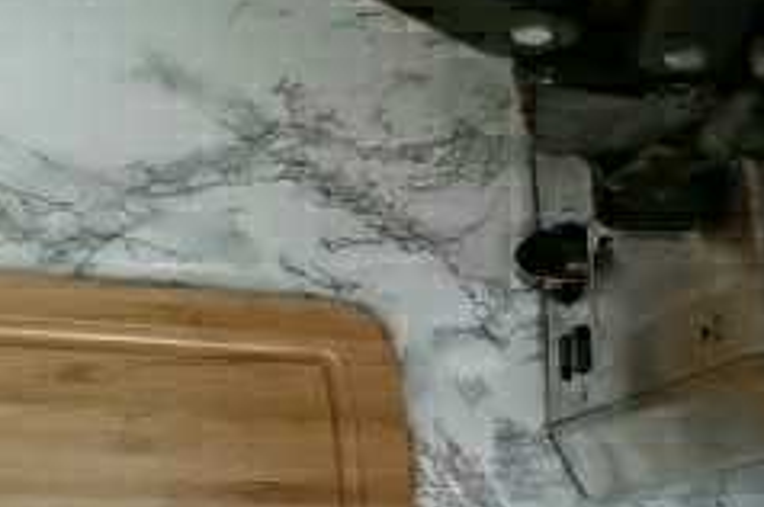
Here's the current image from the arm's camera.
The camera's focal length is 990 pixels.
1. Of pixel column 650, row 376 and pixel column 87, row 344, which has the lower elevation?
pixel column 87, row 344
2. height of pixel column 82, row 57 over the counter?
approximately 0.0 cm
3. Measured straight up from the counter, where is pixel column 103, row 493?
approximately 1.9 cm
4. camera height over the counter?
approximately 36.3 cm
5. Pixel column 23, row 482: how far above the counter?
approximately 1.9 cm
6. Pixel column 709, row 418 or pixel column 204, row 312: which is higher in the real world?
pixel column 709, row 418
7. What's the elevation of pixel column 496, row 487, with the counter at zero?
approximately 0.0 cm
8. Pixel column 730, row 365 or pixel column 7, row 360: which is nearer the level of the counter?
pixel column 7, row 360
